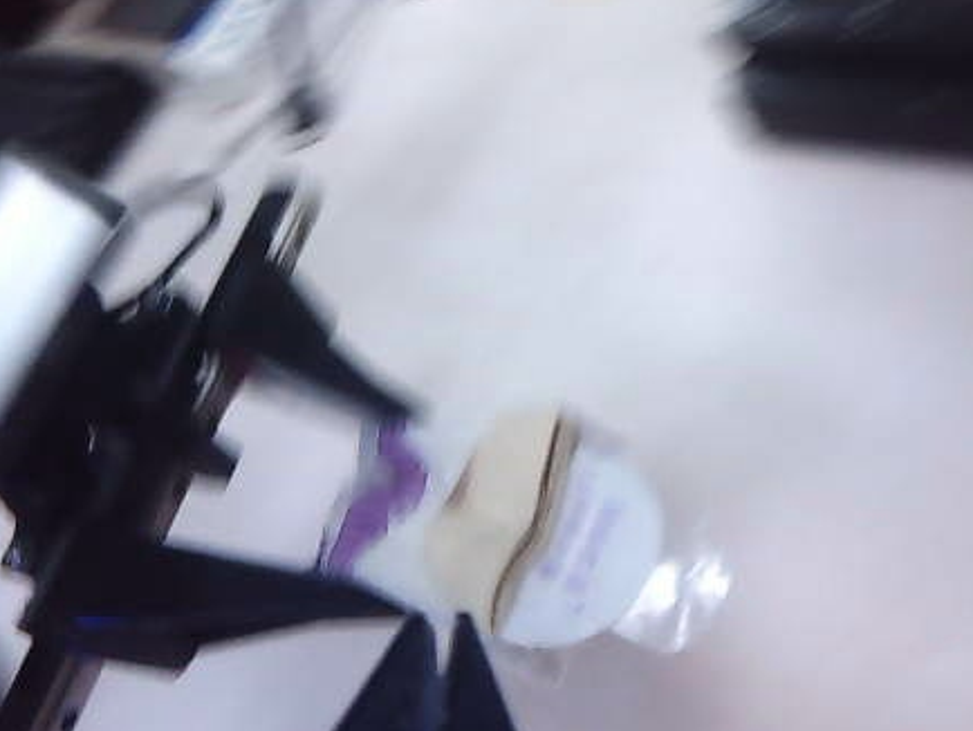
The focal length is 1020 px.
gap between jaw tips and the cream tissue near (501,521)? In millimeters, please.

122

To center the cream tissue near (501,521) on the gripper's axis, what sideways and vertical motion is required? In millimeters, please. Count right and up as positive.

(-2, -83)

